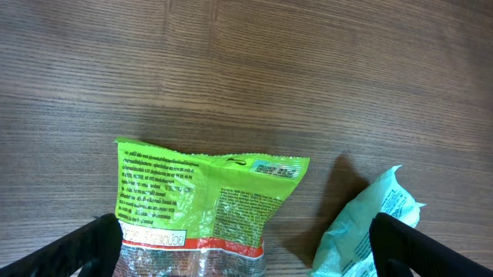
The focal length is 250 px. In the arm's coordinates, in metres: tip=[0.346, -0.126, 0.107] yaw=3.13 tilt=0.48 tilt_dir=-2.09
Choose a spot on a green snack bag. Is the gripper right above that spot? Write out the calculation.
Green snack bag: at (209, 193)
Spot straight below the gripper: (215, 180)
Offset right in the picture: about -0.004 m
Offset up in the picture: about -0.010 m
Picture right, in the arm's axes = (cos(yaw), sin(yaw)) = (cos(3.13), sin(3.13)) = (-1.000, 0.012)
Picture up, in the arm's axes = (-sin(yaw), cos(yaw)) = (-0.012, -1.000)
Move = offset right * picture right + offset up * picture up = -0.004 * (-1.000, 0.012) + (-0.010) * (-0.012, -1.000) = (0.004, 0.010) m
Goal = tip + move = (0.346, -0.126) + (0.004, 0.010) = (0.350, -0.116) m
Distance to move = sqrt(0.004^2 + 0.010^2) = 0.011 m
Lined up (within 0.02 m)? 0.011 < 0.02, so yes
